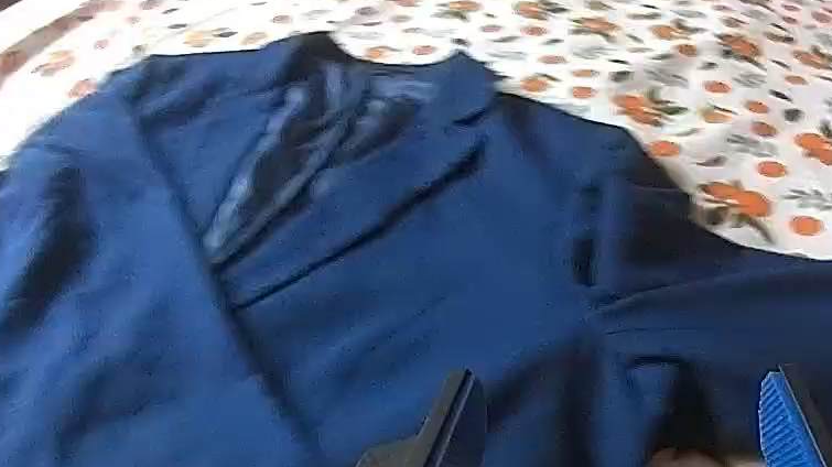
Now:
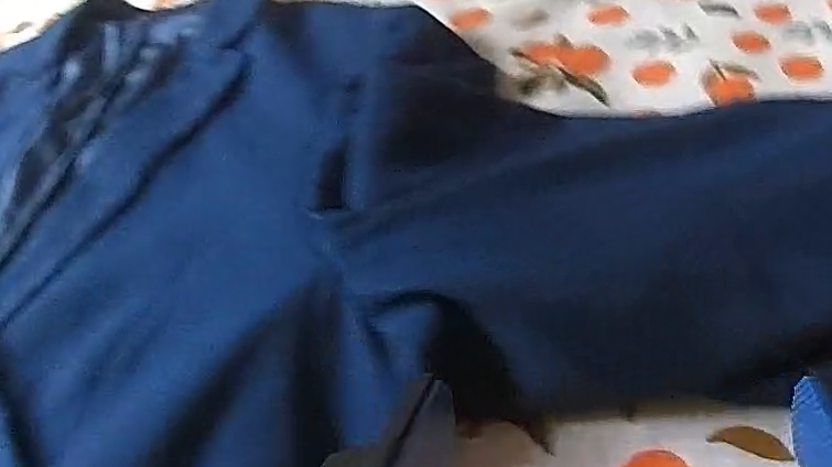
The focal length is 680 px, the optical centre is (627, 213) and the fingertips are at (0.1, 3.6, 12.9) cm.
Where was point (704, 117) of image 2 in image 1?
out of view
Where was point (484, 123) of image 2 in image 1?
[691, 243]
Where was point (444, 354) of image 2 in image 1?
[675, 401]
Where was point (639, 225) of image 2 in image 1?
[807, 338]
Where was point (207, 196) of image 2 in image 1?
[455, 247]
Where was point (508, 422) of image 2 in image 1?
[703, 454]
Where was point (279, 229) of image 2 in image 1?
[534, 290]
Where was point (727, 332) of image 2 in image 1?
out of view
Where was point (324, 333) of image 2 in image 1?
[586, 375]
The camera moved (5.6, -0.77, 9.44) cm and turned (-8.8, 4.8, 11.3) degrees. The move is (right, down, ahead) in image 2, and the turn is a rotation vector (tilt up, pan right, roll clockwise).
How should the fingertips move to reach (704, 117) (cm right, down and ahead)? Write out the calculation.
Same point in image 1: out of view, so can't triangulate
Estimated depth ≈ 25.9 cm
Right of the camera = (x − centre x) × depth / focal length = (704 − 627) × 25.9 / 680 = 2.9 cm
Down from the camera = (y − centre y) × depth / focal length = (117 − 213) × 25.9 / 680 = -3.7 cm
From the fingertips = (right, down, depth) − fingertips = (2.9, -3.7, 25.9) − (0.1, 3.6, 12.9) = (2.8, -7.3, 13.0) cm
Is that point where the fingertips would close? no
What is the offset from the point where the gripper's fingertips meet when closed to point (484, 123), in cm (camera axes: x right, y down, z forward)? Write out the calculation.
Same point in image 1: (691, 243)
Lens distortion: small
Corrected for the turn = (691, 243) rotated by (8.8, -4.8, -11.3) degrees = (629, 131)
Disparity in x = 629 − 484 = 145 px
Pixels from centre = 629 − 627 = 2 px
Depth = (focal length × move right − pixels from centre × move ahead) / disparity = (680 × 5.6 − 2 × 9.44) / 145 = (3808 − 18.88) / 145 = 3789.12 / 145 = 26.1 cm
Right of the camera = (x − centre x) × depth / focal length = (484 − 627) × 26.1 / 680 = -5.5 cm
Down from the camera = (y − centre y) × depth / focal length = (123 − 213) × 26.1 / 680 = -3.5 cm
From the fingertips = (right, down, depth) − fingertips = (-5.5, -3.5, 26.1) − (0.1, 3.6, 12.9) = (-5.6, -7.1, 13.2) cm
Is that point where the fingertips would close? no
